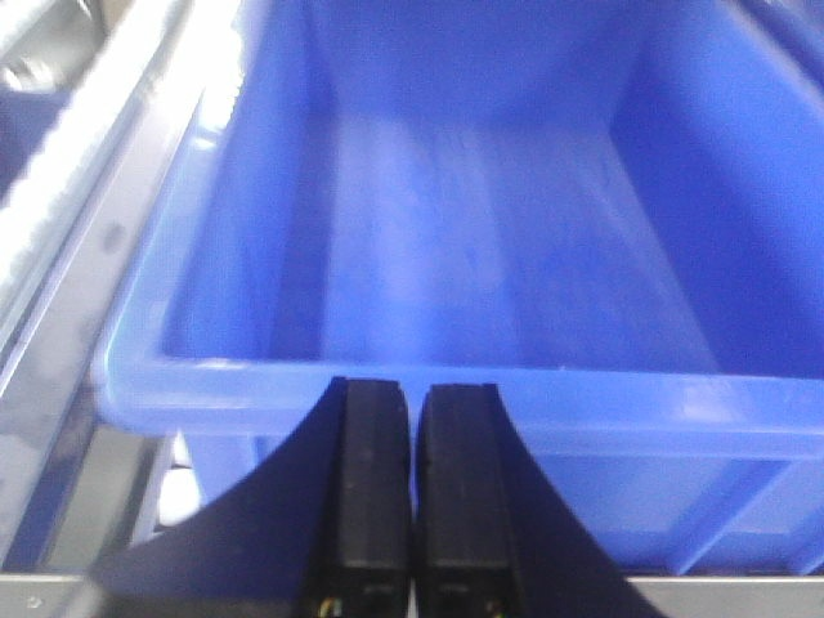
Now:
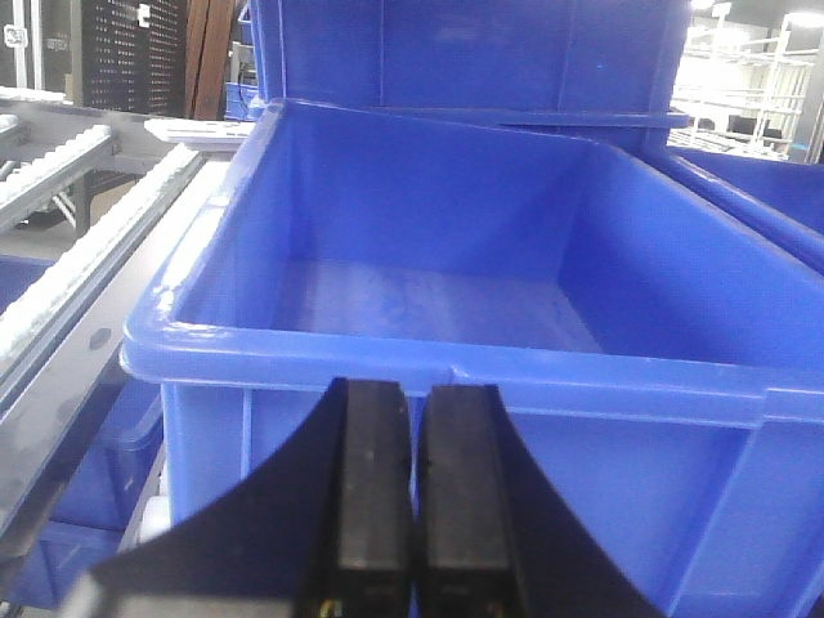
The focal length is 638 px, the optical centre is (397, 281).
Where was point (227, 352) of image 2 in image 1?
[220, 399]
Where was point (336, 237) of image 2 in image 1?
[359, 90]
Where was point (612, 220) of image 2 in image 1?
[679, 73]
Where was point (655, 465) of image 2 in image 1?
[698, 460]
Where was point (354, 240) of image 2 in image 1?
[379, 93]
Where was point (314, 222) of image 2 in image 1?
[333, 74]
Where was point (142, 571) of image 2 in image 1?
on the gripper
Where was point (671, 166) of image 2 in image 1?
[760, 1]
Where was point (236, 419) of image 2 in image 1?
[241, 441]
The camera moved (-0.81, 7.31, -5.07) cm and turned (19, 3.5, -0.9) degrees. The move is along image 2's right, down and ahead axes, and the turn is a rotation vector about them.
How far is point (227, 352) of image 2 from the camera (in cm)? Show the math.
Same point in image 1: (220, 399)
Lens distortion: small
Without the rotation = (220, 399) rotated by (-19, -3.5, 0.9) degrees = (147, 643)
Parallax in y = 643 - 352 = 291 px
Pixels from centre = 643 - 281 = 362 px
Depth = (focal length * move down - pixels from centre * move ahead) / parallax = (638 * 7.31 - 362 * (-5.07)) / 291 = (4663.78 - (-1835.34)) / 291 = 6499.12 / 291 = 22.3 cm
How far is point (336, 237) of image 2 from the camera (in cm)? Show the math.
Same point in image 1: (359, 90)
Lens distortion: small
Without the rotation = (359, 90) rotated by (-19, -3.5, 0.9) degrees = (323, 306)
Parallax in y = 306 - 237 = 69 px
Pixels from centre = 306 - 281 = 25 px
Depth = (focal length * move down - pixels from centre * move ahead) / parallax = (638 * 7.31 - 25 * (-5.07)) / 69 = (4663.78 - (-126.75)) / 69 = 4790.53 / 69 = 69.4 cm
